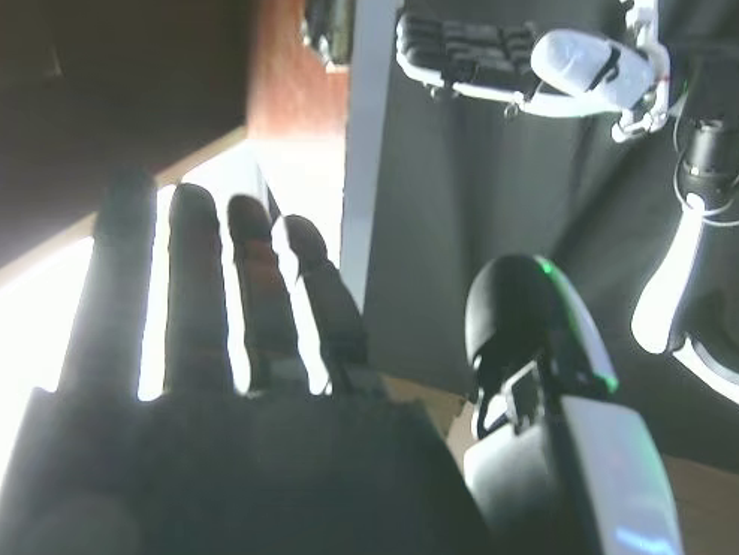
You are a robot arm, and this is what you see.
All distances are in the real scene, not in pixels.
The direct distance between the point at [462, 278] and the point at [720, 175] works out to 59.9 cm.
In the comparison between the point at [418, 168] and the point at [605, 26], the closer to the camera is the point at [605, 26].
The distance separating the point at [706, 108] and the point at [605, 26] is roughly 39.3 cm.
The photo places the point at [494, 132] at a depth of 89.0 cm.
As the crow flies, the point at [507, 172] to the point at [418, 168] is 16.2 cm.
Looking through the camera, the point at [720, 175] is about 48.2 cm away.
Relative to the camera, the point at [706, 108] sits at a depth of 45.2 cm.
